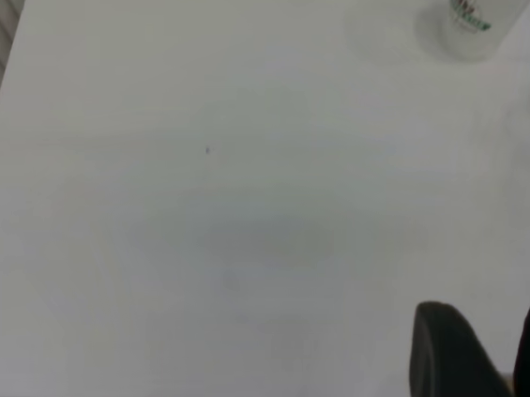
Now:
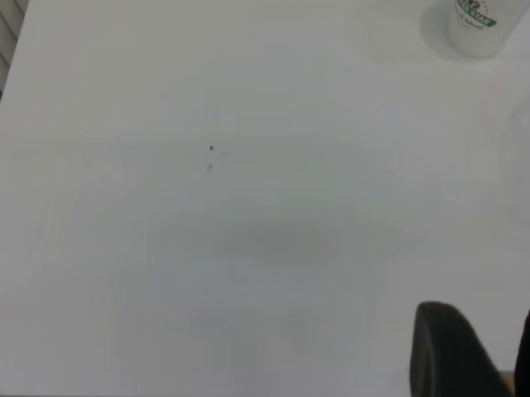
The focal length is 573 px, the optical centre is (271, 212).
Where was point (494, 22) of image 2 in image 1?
[489, 25]
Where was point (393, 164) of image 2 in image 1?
[388, 168]
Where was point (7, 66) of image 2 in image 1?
[2, 67]
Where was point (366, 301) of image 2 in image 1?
[360, 305]
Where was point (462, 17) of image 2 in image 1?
[457, 21]
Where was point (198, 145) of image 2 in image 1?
[193, 149]
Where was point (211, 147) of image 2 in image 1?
[206, 151]
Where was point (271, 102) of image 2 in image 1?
[266, 105]
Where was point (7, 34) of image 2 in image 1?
[1, 35]
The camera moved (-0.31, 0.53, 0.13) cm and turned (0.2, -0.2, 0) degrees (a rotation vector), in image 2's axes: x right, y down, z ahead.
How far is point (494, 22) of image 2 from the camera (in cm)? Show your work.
Same point in image 1: (489, 25)
Lens distortion: small
Corrected for the turn = (489, 25) rotated by (-0.2, 0.2, 0) degrees = (491, 27)
Parallax in y = 27 - 22 = 5 px, too small to triangulate
Estimated depth ≈ 55.1 cm
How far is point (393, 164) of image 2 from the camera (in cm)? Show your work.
Same point in image 1: (388, 168)
Lens distortion: small
Corrected for the turn = (388, 168) rotated by (-0.2, 0.2, 0) degrees = (390, 170)
Parallax in y = 170 - 164 = 6 px, too small to triangulate
Estimated depth ≈ 54.7 cm
